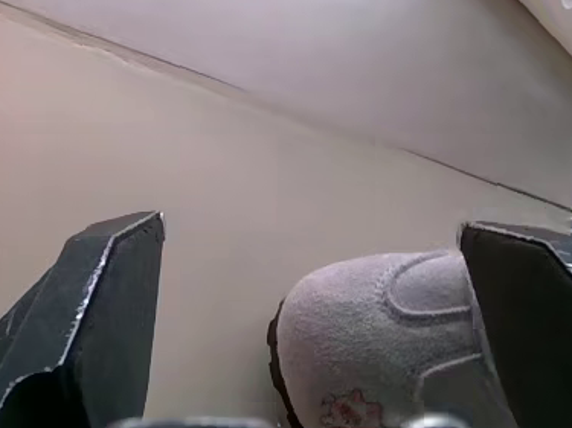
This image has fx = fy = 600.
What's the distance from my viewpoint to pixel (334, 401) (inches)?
Approximately 6.0 inches.

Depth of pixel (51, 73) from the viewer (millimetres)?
It's 222 millimetres away.

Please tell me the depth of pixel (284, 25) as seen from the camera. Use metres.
Close to 0.265 metres.

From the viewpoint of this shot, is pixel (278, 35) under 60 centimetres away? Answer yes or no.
Yes

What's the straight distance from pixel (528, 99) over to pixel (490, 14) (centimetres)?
Estimated: 5.9 centimetres.

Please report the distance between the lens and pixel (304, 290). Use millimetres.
It's 163 millimetres away.

